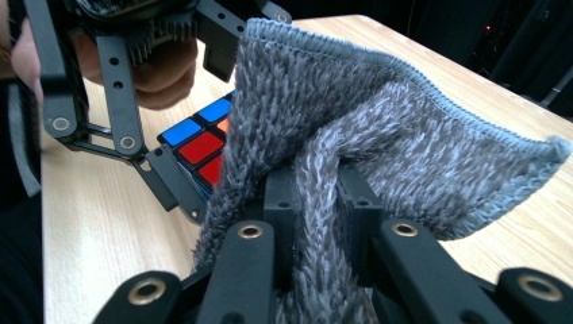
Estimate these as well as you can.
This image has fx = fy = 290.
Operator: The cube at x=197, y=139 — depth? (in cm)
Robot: Approximately 12.3 cm
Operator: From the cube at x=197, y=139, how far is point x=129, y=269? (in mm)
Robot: Approximately 130 mm
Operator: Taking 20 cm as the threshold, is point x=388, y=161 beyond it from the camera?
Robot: Nope
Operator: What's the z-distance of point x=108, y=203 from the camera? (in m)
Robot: Approximately 0.231 m
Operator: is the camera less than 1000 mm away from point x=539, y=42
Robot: Nope
